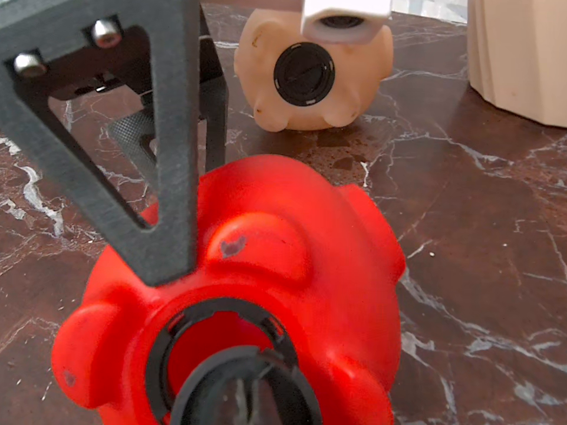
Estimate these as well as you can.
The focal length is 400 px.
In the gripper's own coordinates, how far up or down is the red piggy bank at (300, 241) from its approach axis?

0.9 in up

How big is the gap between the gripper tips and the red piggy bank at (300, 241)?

1.5 in

